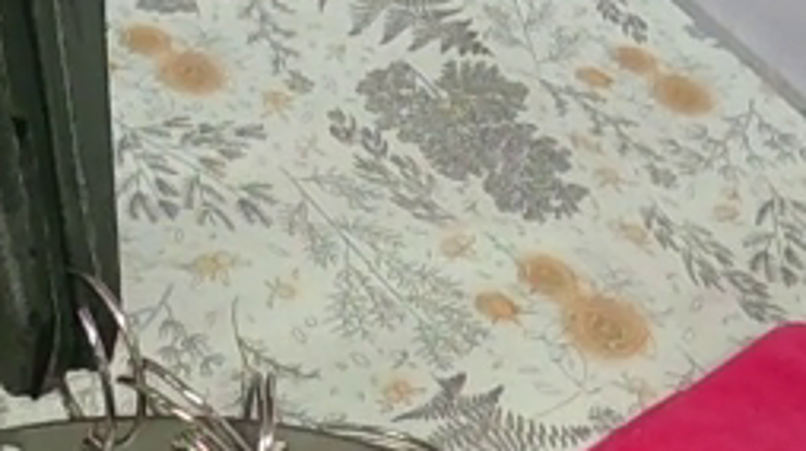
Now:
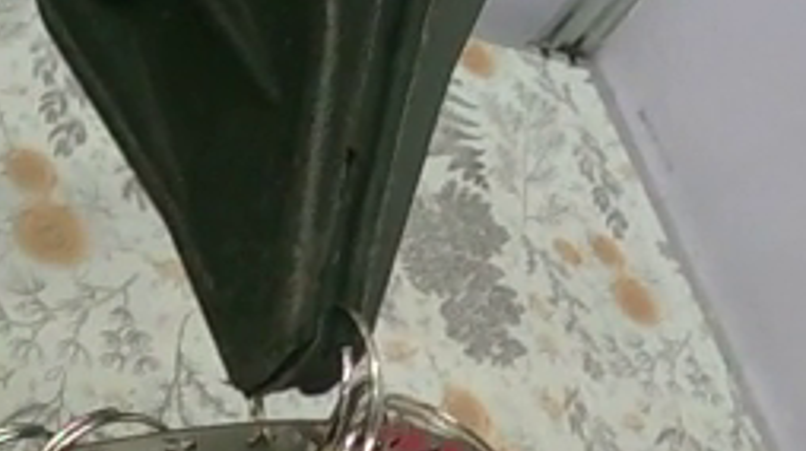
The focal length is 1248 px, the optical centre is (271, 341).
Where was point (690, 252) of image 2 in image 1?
[723, 22]
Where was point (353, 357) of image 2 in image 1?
moved
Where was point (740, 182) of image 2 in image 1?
out of view
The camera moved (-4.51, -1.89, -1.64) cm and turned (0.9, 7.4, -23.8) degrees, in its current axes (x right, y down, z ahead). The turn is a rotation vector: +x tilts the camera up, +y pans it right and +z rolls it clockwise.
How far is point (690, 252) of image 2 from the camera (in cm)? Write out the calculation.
In image 1: (723, 22)
Lens distortion: small
Corrected for the turn = (723, 22) rotated by (-0.9, -7.4, 23.8) degrees = (632, 223)
Disparity in x = 632 - 690 = -58 px
Pixels from centre = 632 - 271 = 361 px
Depth = (focal length * move right - pixels from centre * move ahead) / disparity = (1248 * (-4.51) - 361 * (-1.64)) / (-58) = (-5628.48 - (-592.04)) / (-58) = -5036.44 / (-58) = 86.8 cm
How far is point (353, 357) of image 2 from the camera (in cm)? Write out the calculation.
In image 1: it moved, so can't triangulate
Depth by eye: about 16.0 cm
